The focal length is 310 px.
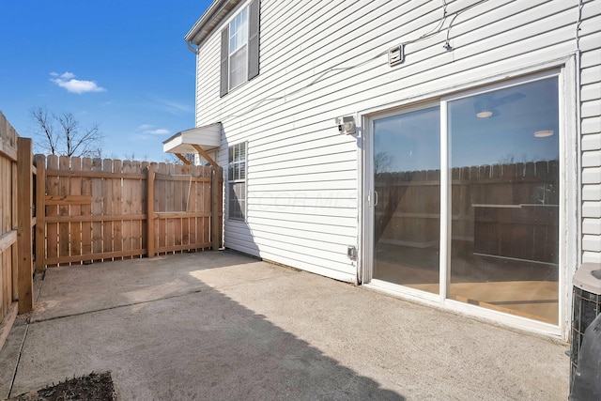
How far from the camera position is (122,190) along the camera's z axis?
19.5 feet

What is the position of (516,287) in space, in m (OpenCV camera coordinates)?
(1.96, 0.79, 2.80)

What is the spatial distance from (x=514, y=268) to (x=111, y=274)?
527cm

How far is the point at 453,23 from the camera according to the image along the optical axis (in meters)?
3.12

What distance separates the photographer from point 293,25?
5.25 metres

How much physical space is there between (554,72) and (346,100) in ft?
7.39

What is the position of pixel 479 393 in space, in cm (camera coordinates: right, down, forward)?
(105, 113, 180)

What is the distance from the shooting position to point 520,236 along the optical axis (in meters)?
2.73

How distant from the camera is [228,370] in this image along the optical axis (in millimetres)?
2049

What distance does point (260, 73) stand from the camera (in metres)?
6.09

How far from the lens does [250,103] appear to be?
638 centimetres

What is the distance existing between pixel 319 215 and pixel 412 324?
2210mm

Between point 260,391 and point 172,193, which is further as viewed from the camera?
point 172,193

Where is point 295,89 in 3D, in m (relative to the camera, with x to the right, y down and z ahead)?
(-0.09, -1.86, 5.16)

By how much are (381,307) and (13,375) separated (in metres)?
3.00

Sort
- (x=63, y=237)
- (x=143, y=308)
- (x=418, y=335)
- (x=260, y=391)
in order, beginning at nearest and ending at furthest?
(x=260, y=391)
(x=418, y=335)
(x=143, y=308)
(x=63, y=237)

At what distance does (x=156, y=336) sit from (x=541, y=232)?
132 inches

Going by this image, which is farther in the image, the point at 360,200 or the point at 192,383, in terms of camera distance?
the point at 360,200

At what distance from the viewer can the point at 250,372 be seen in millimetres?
2027

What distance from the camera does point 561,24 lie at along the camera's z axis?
8.16 feet

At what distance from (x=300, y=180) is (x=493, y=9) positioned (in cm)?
316

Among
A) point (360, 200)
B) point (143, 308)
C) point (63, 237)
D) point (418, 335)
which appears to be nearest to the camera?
point (418, 335)

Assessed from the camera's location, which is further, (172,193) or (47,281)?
(172,193)
